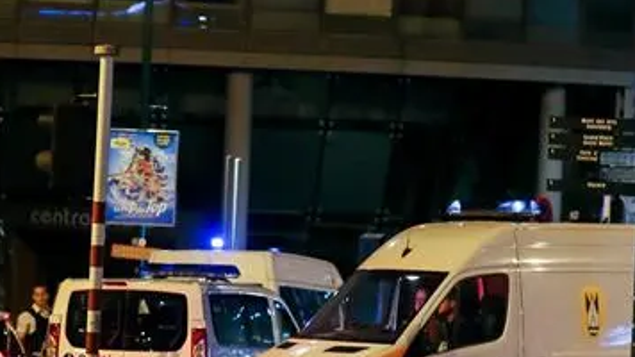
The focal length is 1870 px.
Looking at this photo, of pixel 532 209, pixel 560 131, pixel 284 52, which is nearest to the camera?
pixel 560 131

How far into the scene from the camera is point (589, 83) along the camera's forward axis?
41.4m

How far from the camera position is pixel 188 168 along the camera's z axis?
40.7 m

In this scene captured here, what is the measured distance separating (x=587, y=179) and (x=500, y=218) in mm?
2699

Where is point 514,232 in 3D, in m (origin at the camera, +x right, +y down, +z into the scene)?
(1.85, 0.51, 17.80)

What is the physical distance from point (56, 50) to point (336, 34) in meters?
5.88

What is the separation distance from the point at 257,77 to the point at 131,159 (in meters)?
12.7

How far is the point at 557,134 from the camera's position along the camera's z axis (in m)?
16.1

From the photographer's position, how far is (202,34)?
3899cm

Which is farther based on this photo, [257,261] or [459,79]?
[459,79]

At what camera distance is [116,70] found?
128ft

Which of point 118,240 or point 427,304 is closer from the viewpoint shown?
point 427,304

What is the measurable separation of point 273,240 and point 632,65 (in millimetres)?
8724

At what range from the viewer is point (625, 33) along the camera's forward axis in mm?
41724

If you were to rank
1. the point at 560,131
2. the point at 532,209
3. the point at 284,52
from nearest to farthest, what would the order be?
the point at 560,131 → the point at 532,209 → the point at 284,52

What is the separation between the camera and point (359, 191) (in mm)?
41613

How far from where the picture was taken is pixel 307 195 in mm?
41279

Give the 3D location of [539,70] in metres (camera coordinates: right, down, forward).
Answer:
(4.76, -2.32, 40.67)

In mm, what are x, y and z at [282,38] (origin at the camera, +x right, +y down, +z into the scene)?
(-728, -2928, 39209)

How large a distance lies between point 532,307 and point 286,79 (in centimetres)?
2291

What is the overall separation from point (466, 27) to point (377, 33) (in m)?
2.02

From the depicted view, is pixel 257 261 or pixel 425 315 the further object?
pixel 257 261

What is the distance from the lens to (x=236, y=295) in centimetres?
2043
